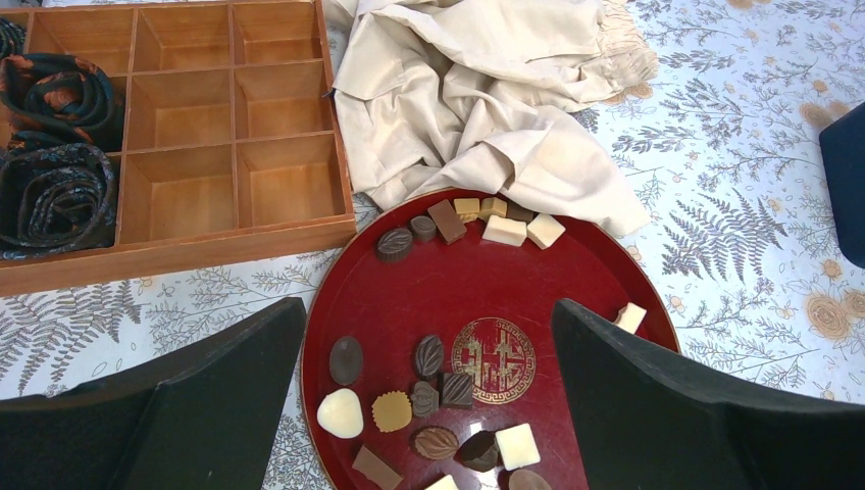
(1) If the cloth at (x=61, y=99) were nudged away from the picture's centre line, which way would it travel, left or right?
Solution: left
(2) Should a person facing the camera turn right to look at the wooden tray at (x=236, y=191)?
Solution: yes
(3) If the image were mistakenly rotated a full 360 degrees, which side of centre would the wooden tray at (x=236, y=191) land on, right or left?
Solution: left
